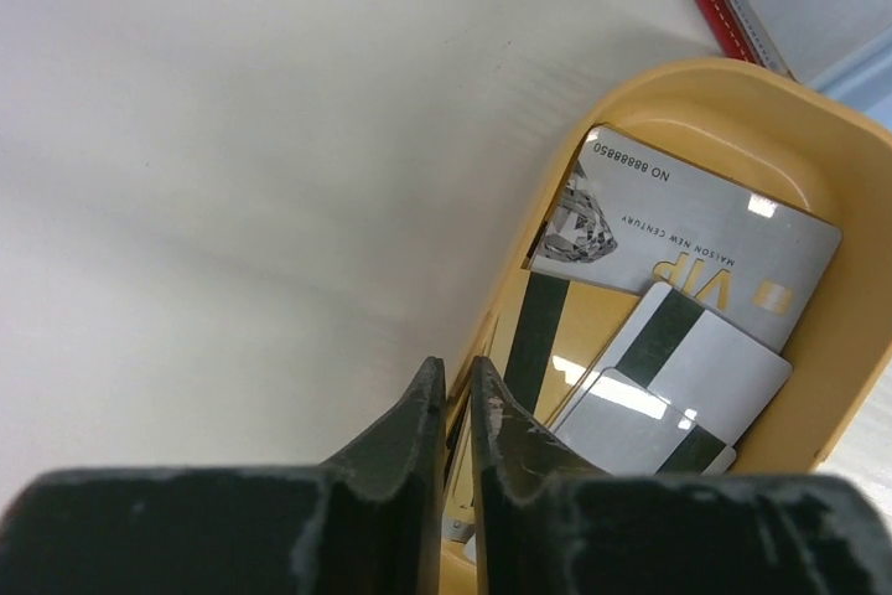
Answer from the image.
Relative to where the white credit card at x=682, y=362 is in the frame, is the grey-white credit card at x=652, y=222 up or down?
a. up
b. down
a
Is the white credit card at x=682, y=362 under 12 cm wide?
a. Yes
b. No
a
